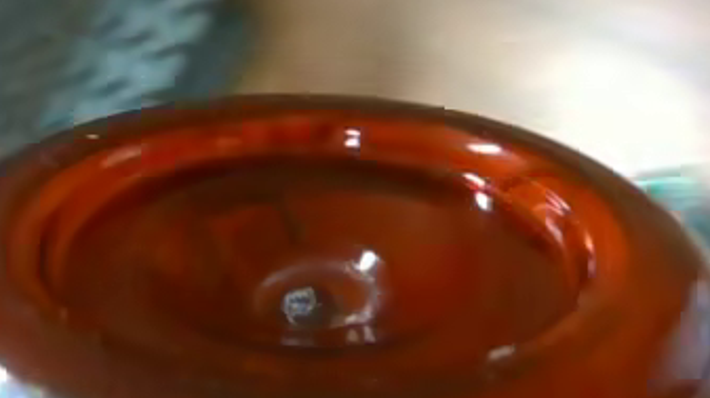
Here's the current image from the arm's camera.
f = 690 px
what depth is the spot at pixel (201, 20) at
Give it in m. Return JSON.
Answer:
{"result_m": 0.43}
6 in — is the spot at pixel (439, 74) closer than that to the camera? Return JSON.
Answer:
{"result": false}
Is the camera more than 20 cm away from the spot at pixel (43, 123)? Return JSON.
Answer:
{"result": true}
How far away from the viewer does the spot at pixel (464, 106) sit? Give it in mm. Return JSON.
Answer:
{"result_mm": 317}
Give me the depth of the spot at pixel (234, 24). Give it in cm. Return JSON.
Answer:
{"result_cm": 45}
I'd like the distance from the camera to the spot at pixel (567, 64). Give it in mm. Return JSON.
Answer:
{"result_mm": 286}
